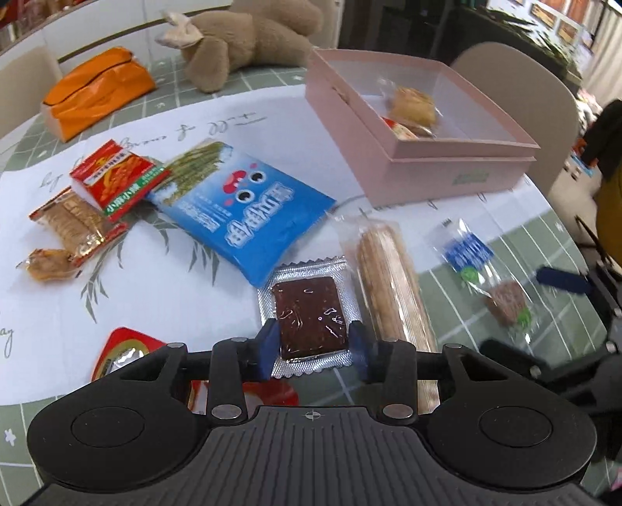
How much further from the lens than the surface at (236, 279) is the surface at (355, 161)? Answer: 5.7 cm
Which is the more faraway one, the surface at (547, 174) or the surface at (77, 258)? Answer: The surface at (547, 174)
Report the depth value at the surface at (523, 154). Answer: 22.6 cm
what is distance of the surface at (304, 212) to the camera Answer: 20.4 cm
